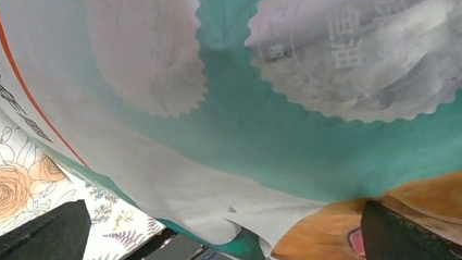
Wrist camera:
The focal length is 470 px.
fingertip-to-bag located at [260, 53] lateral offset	Right: 0.9 centimeters.
